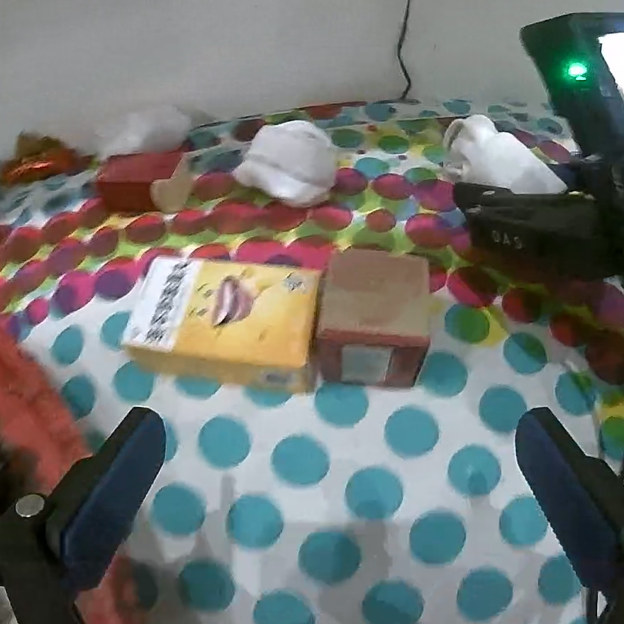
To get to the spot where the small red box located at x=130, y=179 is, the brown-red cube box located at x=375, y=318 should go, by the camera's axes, 14.7 centimetres to the left, 8.0 centimetres up and 7.8 centimetres forward.
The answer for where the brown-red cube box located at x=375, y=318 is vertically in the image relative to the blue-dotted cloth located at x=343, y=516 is up.
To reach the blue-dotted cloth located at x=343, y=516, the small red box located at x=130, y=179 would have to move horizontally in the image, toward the right.
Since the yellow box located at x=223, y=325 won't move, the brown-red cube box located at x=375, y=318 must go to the left in the image to meet it.
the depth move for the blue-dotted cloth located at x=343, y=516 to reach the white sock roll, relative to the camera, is farther
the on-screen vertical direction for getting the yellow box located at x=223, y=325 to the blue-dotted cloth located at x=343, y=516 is down
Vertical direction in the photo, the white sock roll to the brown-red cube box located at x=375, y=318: down.
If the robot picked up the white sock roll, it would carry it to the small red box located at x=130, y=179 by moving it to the left in the frame.
